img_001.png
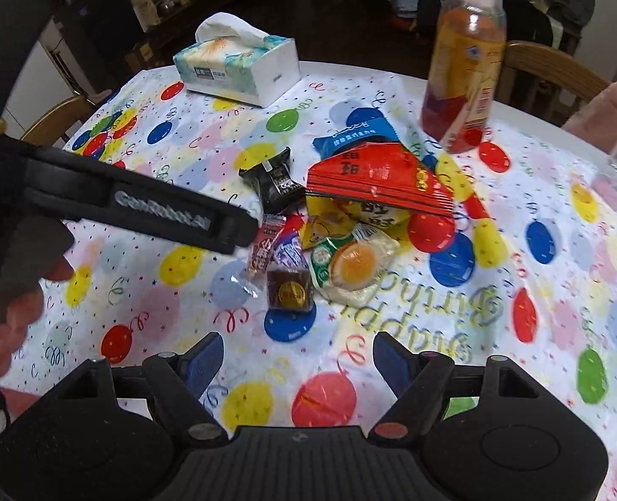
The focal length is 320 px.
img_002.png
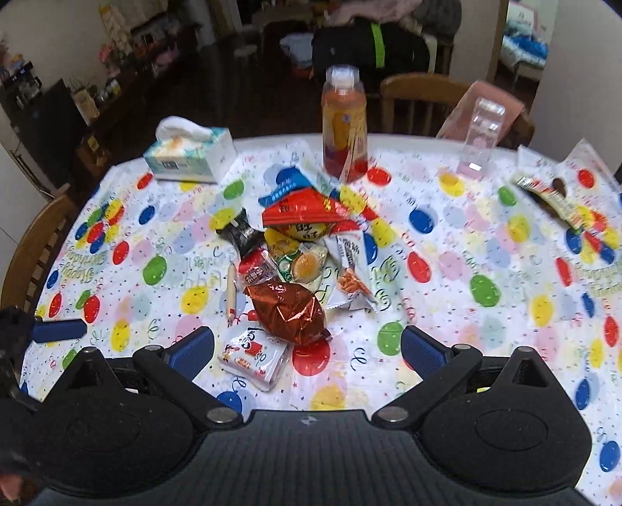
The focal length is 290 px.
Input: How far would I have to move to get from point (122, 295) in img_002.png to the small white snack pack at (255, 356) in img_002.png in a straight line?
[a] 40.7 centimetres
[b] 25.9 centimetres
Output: [b] 25.9 centimetres
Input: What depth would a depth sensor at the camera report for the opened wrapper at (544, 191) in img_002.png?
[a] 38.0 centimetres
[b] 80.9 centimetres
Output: [a] 38.0 centimetres
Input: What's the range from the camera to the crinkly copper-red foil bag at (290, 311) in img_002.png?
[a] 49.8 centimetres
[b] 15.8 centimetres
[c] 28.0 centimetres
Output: [c] 28.0 centimetres
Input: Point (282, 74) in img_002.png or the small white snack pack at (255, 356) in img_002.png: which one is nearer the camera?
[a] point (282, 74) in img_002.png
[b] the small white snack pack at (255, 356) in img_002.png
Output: [b] the small white snack pack at (255, 356) in img_002.png
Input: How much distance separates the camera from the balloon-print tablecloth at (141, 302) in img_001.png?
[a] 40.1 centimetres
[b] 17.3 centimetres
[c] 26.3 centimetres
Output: [c] 26.3 centimetres
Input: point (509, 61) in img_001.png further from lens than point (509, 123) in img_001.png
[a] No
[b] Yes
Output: [b] Yes
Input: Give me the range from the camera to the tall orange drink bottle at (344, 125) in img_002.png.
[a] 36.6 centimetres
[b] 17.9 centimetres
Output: [a] 36.6 centimetres
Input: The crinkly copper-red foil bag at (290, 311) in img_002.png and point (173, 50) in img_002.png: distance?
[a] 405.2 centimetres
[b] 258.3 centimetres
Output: [a] 405.2 centimetres
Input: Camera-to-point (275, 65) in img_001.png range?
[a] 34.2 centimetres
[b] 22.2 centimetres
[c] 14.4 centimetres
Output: [a] 34.2 centimetres
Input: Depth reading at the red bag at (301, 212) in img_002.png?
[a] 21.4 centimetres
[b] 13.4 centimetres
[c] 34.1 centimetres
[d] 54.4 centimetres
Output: [c] 34.1 centimetres
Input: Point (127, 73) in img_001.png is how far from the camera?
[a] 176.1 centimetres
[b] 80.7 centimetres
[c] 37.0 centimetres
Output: [a] 176.1 centimetres
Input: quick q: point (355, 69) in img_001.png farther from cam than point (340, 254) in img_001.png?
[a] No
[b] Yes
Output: [b] Yes
